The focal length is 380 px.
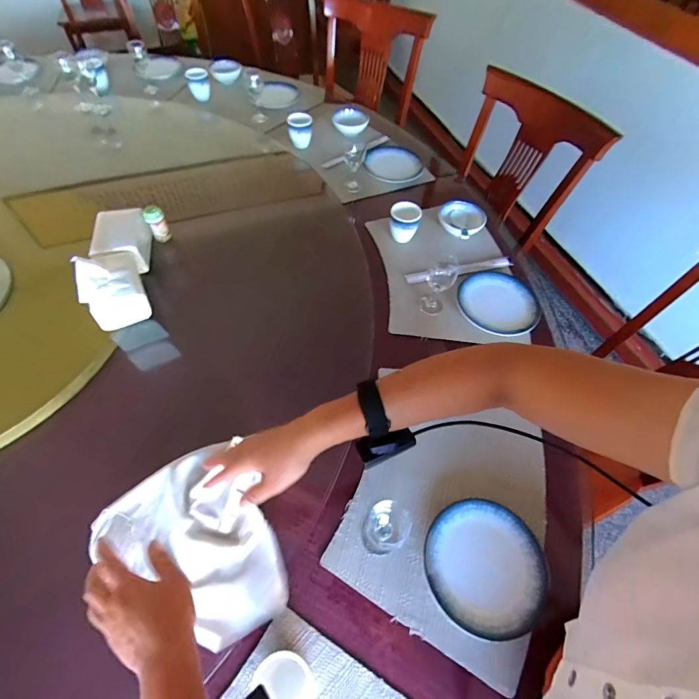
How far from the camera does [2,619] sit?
0.569 m

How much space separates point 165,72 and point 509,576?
1.746m

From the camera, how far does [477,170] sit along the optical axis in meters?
1.964

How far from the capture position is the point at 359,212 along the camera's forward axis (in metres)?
1.079

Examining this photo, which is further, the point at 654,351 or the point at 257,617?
the point at 654,351

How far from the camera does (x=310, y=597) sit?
1.781 feet

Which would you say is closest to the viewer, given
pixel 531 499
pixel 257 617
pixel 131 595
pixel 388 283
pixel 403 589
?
pixel 131 595

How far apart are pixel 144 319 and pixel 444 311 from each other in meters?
0.608

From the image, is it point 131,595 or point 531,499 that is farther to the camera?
point 531,499

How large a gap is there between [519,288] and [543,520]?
48.6cm

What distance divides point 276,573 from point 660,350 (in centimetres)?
184.8

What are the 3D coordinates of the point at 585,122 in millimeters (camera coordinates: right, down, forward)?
(632, -608, 1015)

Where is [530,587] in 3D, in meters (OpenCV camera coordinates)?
(0.261, 0.343, 0.548)

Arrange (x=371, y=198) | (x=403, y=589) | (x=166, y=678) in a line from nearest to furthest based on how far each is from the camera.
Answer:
(x=166, y=678)
(x=403, y=589)
(x=371, y=198)

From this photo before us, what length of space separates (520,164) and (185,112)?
1136 millimetres

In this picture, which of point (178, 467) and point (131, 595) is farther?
point (178, 467)

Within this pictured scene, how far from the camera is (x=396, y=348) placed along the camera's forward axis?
0.775 m

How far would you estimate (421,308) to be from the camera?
0.833m

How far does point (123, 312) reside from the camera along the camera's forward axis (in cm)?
70.5

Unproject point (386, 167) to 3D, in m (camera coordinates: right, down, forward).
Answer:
(0.114, -0.554, 1.155)

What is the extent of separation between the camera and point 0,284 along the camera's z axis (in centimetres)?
80.0

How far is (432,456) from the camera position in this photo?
66.9cm

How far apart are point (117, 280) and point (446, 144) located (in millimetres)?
2085
